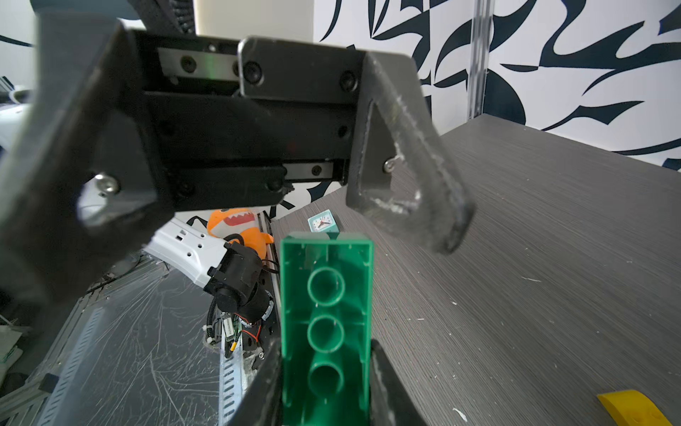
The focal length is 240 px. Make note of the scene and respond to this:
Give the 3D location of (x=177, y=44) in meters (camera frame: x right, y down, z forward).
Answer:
(-0.056, -0.059, 0.088)

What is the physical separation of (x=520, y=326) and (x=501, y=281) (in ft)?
0.213

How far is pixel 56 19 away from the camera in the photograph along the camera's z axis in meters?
0.063

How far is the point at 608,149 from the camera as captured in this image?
0.497 meters

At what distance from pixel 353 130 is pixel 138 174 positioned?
0.291 feet

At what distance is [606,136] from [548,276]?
1.227 ft

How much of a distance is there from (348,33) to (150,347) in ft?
2.682

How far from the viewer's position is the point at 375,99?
0.286 ft

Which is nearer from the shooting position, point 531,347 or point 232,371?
point 531,347

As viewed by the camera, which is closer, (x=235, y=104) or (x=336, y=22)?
(x=235, y=104)

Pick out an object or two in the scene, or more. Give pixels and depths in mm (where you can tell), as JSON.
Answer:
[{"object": "orange plush toy", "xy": [236, 224]}, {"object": "small clock", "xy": [322, 223]}, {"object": "long green lego brick", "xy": [326, 294], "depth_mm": 79}]

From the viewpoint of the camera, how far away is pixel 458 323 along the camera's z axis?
34.7 cm

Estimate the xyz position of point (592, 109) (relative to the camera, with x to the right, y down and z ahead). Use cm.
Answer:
(55.2, -20.6, 50.0)

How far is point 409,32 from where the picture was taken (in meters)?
0.629

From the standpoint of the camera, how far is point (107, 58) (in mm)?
62

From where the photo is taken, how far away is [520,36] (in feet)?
1.857

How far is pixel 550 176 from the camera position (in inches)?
18.92

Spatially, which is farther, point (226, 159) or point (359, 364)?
point (226, 159)
